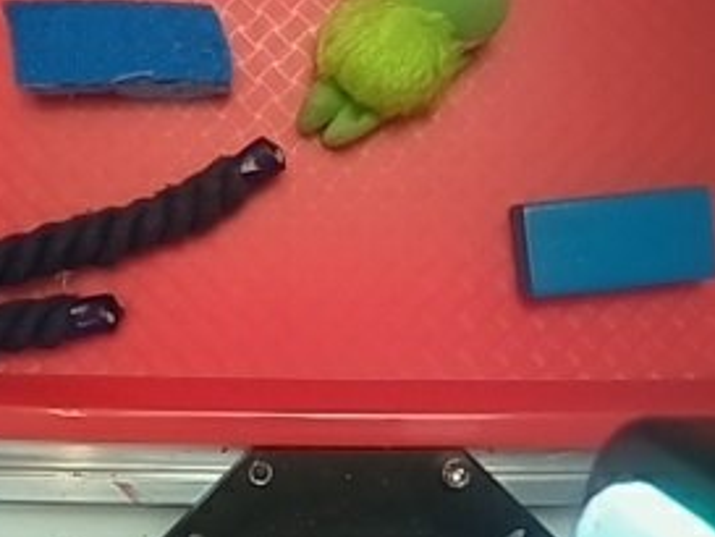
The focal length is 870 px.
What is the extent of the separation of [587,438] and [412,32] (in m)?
0.14

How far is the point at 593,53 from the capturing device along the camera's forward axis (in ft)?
0.98

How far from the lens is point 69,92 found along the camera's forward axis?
269mm

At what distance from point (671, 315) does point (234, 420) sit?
0.15 metres

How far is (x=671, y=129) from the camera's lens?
0.30 m

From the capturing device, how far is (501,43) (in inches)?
11.50

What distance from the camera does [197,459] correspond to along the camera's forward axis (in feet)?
0.91

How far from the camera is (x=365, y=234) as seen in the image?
0.28m

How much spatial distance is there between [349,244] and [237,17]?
0.08m

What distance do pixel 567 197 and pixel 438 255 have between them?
4.7 cm

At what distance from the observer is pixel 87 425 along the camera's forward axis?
0.855 ft

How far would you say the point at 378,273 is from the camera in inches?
11.26

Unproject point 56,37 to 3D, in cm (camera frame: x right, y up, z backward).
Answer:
(-9.2, 7.0, -25.2)

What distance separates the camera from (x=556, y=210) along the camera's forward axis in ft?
0.92

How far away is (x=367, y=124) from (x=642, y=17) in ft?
0.35

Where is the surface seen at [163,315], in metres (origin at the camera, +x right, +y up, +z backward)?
(-0.062, -0.016, -0.276)

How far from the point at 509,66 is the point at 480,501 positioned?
13.9 cm

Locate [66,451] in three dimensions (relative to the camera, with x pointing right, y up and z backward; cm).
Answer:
(-9.3, -6.0, -27.5)
